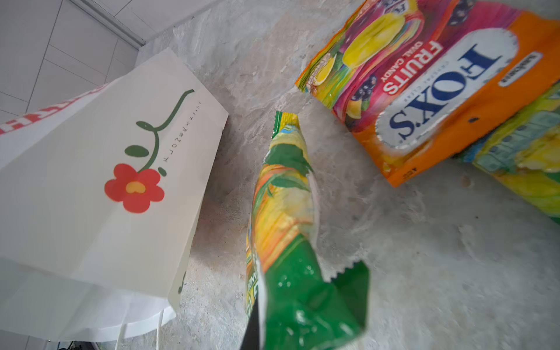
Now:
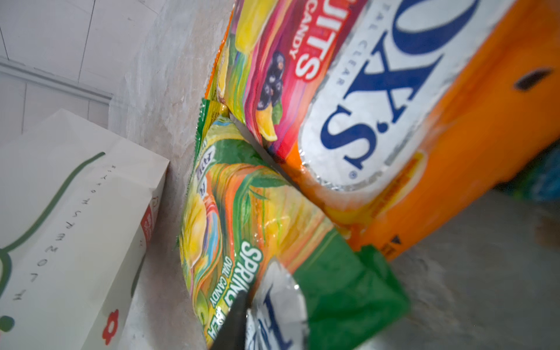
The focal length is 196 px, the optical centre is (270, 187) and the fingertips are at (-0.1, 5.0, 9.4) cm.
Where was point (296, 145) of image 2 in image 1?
[374, 123]
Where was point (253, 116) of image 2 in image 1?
[345, 102]
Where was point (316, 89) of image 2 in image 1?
[393, 99]
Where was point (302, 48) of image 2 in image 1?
[389, 79]
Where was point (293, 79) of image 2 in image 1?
[380, 91]
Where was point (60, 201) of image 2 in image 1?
[178, 112]
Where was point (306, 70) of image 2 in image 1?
[389, 89]
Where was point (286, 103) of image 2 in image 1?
[373, 101]
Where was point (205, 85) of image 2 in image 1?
[282, 71]
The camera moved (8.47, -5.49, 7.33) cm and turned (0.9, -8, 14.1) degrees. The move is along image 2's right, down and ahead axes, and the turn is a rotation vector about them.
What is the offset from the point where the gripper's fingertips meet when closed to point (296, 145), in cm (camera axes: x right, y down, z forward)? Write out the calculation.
Same point in image 1: (374, 123)
Lens distortion: small
Without the rotation = (374, 123) rotated by (-0.9, 8, -14.1) degrees = (390, 93)
Parallax in x = 390 − 296 = 94 px
Pixels from centre = 390 − 270 = 120 px
Depth = (focal length × move right − pixels from centre × move ahead) ÷ parallax = (196 × 8.47 − 120 × 7.33) ÷ 94 = (1660.12 − 879.6) ÷ 94 = 780.52 ÷ 94 = 8.3 cm
Right of the camera = (x − centre x) × depth ÷ focal length = (296 − 270) × 8.3 ÷ 196 = 1.1 cm
Down from the camera = (y − centre y) × depth ÷ focal length = (145 − 187) × 8.3 ÷ 196 = -1.8 cm
From the fingertips = (right, down, depth) − fingertips = (1.1, -1.8, 8.3) − (-0.1, 5.0, 9.4) = (1.2, -6.8, -1.1) cm
Between the fingers? no
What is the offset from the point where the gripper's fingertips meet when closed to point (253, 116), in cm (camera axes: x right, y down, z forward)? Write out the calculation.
Same point in image 1: (345, 102)
Lens distortion: small
Without the rotation = (345, 102) rotated by (-0.9, 8, -14.1) degrees = (353, 81)
Parallax in x = 353 − 253 = 100 px
Pixels from centre = 353 − 270 = 83 px
Depth = (focal length × move right − pixels from centre × move ahead) ÷ parallax = (196 × 8.47 − 83 × 7.33) ÷ 100 = (1660.12 − 608.39) ÷ 100 = 1051.73 ÷ 100 = 10.5 cm
Right of the camera ≈ -0.9 cm
Down from the camera ≈ -3.6 cm
From the fingertips = (right, down, depth) − fingertips = (-0.9, -3.6, 10.5) − (-0.1, 5.0, 9.4) = (-0.8, -8.6, 1.1) cm
Between the fingers? no
